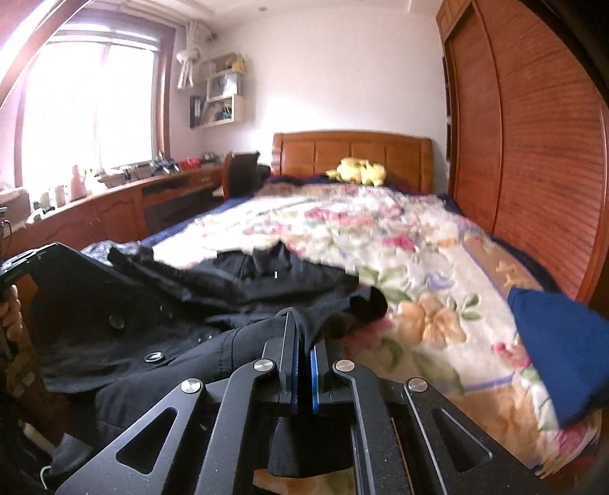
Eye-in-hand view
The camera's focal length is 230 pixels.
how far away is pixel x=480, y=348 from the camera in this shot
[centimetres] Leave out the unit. 31.9
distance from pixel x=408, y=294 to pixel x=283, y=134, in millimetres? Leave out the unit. 1859
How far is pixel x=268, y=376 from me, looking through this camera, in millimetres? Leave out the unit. 76
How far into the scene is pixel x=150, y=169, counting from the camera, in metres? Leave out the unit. 1.478
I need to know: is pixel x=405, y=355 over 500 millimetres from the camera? no
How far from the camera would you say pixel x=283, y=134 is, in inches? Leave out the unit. 74.0
